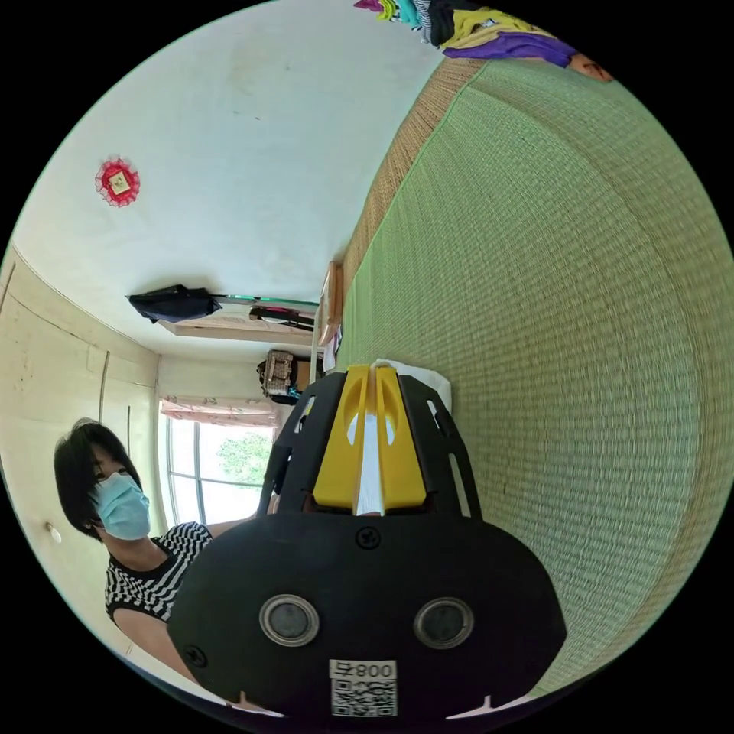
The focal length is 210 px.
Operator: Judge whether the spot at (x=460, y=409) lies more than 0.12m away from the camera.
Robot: yes
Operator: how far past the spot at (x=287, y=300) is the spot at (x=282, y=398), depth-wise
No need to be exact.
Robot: roughly 1.3m
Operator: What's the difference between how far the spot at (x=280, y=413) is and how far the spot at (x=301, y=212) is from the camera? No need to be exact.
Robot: roughly 2.1m
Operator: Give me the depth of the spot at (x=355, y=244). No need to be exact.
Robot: roughly 0.7m
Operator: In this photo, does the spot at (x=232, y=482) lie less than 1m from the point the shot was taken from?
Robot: no
